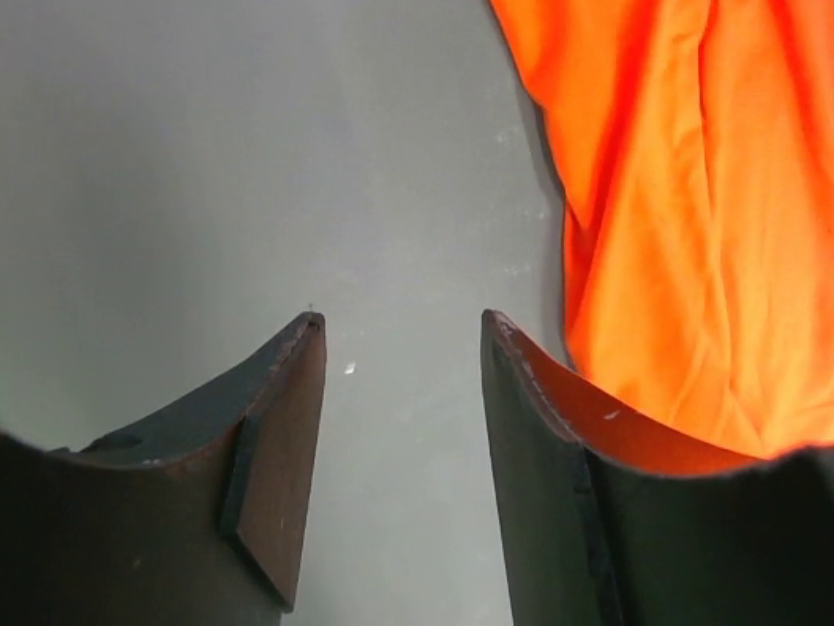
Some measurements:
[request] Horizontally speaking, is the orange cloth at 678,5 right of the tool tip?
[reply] Yes
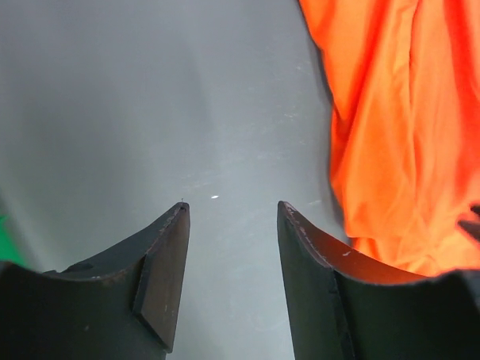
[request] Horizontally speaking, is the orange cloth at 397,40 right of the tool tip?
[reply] Yes
